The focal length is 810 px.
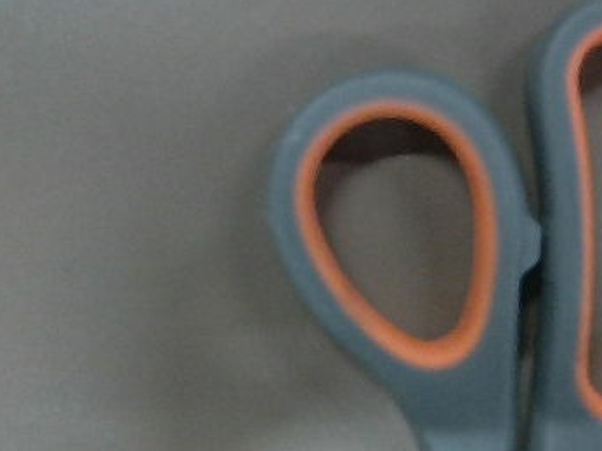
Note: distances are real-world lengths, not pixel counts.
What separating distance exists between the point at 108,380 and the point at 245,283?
0.097 feet

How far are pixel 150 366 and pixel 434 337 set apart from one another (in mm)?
50

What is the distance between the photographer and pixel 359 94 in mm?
126

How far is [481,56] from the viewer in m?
0.133

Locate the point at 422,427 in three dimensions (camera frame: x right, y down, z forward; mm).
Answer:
(20, 33, 130)

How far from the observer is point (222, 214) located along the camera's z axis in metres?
0.138

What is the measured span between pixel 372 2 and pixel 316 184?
3.1 centimetres

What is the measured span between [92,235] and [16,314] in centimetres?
1.9

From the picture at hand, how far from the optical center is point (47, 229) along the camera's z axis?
14.0cm

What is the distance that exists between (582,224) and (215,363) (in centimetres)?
6.6

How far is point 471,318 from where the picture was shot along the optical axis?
0.128 m

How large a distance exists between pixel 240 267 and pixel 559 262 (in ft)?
0.175

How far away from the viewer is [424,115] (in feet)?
0.413

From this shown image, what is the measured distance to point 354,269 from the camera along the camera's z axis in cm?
13.7

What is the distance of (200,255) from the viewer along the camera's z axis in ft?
0.456

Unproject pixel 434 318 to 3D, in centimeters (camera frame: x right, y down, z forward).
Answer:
(2.3, 1.6, 13.7)

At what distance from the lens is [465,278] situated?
0.136 metres

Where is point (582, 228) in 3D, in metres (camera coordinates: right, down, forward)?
(0.045, 0.000, 0.127)
